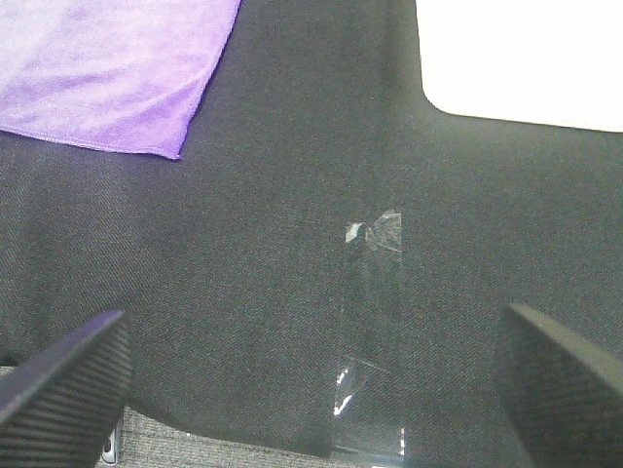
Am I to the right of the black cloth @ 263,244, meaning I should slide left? yep
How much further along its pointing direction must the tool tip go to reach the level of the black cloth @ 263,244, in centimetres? 23.7 centimetres
